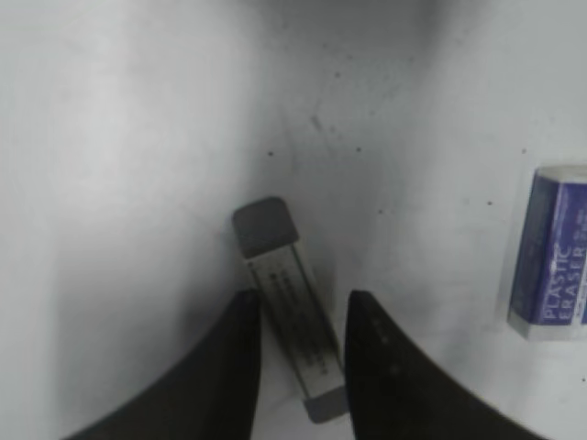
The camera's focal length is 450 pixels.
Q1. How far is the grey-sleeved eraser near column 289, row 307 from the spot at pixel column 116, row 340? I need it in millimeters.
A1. The distance is about 51 millimeters.

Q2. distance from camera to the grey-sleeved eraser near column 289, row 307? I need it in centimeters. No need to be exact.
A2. Estimated at 13 centimeters.

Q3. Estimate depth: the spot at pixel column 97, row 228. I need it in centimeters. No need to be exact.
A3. Maybe 12 centimeters.

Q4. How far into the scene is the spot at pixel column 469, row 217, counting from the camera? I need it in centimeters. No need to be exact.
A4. Somewhere near 14 centimeters.

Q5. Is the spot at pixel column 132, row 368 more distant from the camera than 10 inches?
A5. no

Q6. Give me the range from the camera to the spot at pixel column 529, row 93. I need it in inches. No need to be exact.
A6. Around 5 inches.

